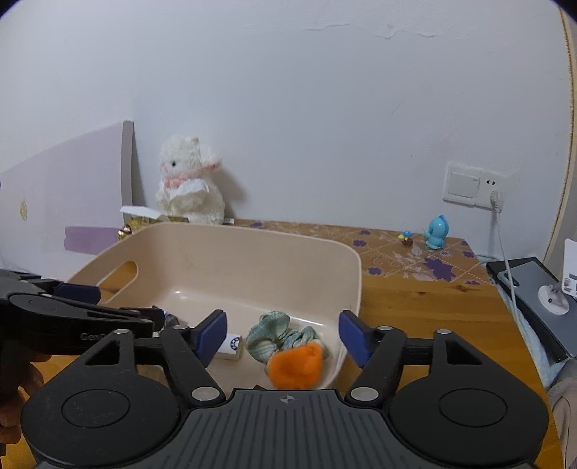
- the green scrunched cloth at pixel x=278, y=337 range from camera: 0.28 m.
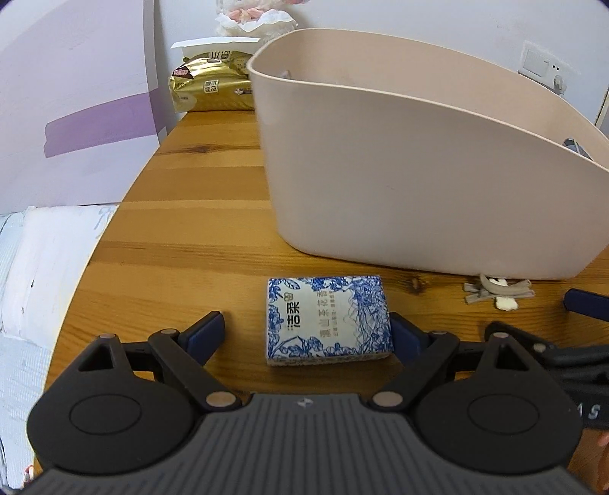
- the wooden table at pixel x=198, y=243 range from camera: 0.20 m.
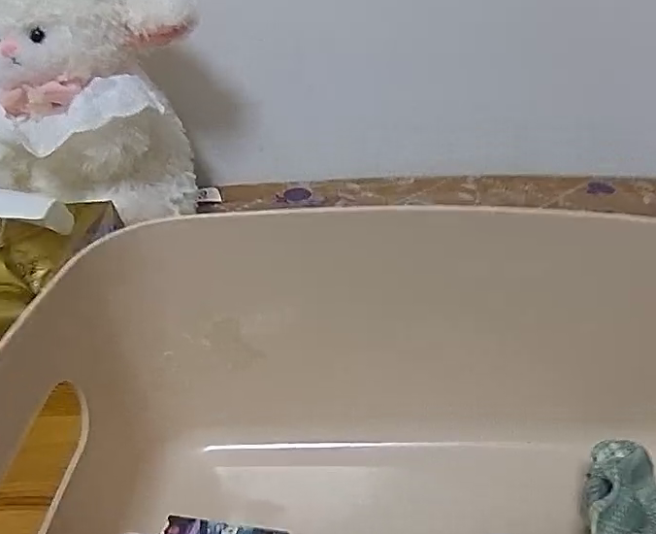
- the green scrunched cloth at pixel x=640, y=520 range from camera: 0.24 m.
